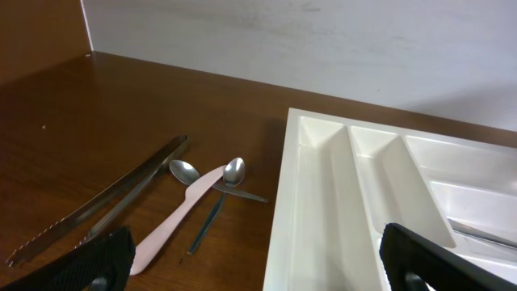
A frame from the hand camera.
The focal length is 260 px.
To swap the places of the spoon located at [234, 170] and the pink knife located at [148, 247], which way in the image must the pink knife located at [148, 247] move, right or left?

right

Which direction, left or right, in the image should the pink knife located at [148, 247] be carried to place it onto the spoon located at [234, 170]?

right

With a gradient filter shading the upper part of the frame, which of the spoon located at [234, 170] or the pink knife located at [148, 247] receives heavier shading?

the spoon

